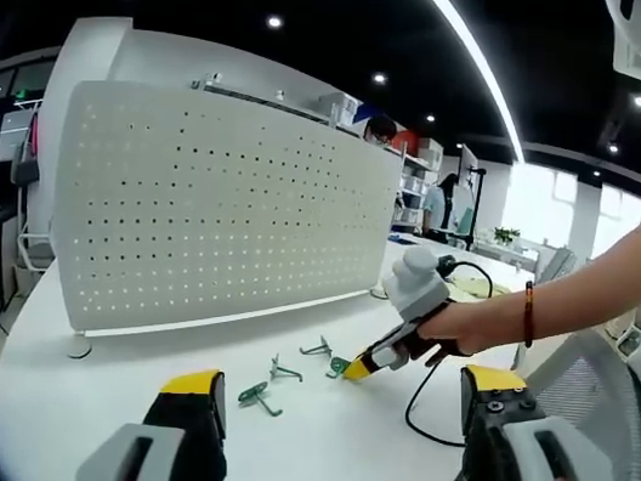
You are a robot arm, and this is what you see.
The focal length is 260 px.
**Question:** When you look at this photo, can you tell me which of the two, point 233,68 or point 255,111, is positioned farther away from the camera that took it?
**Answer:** point 233,68

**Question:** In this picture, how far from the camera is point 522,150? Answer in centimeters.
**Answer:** 376

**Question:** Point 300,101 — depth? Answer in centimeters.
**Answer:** 306

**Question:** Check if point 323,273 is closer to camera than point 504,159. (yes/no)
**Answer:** yes

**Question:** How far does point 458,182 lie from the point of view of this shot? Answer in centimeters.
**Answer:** 186

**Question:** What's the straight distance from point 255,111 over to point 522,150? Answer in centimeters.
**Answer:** 561

